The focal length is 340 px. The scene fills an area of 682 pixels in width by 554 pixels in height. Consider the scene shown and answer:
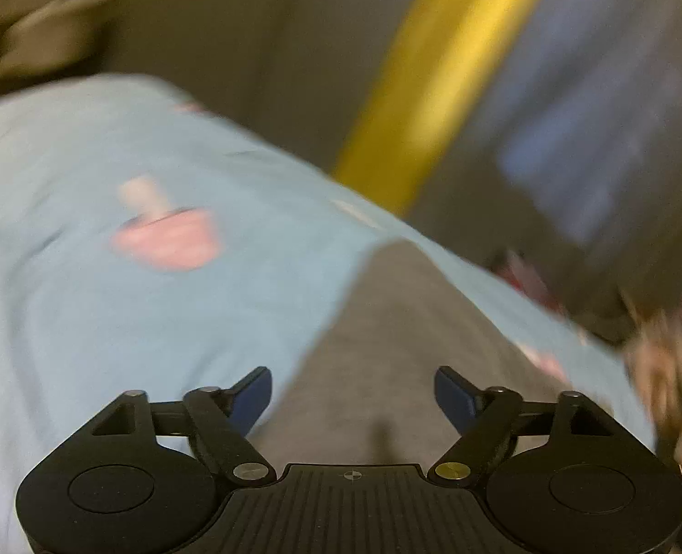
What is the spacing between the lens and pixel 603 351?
0.60 m

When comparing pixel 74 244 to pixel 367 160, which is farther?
pixel 367 160

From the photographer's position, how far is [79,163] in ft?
1.05

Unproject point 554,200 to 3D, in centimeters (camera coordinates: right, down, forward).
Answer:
(81.1, -30.2, 110.2)

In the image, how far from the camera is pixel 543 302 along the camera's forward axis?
114.5 centimetres

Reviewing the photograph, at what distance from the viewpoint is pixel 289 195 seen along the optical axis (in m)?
0.45

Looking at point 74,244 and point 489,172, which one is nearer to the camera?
point 74,244

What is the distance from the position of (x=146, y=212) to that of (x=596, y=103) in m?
1.35

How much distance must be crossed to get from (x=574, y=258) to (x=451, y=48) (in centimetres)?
96.0

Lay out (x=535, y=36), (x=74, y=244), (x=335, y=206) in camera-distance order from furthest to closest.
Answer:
(x=535, y=36)
(x=335, y=206)
(x=74, y=244)

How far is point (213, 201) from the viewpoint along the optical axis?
0.36 metres

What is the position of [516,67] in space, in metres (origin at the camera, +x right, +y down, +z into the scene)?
(0.550, -0.676, 0.831)

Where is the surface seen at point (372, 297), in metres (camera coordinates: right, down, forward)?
(0.028, 0.019, 0.305)

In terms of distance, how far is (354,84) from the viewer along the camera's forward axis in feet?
3.19

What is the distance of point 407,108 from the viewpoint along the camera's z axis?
101.2 centimetres

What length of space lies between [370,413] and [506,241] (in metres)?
1.21

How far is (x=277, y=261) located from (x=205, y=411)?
271 millimetres

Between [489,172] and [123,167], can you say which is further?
[489,172]

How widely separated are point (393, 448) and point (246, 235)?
254 millimetres

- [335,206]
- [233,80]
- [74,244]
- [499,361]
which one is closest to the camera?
[74,244]

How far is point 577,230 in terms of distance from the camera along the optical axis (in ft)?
3.72

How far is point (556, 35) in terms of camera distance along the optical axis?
74.8cm

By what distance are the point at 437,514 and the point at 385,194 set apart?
1.18 m
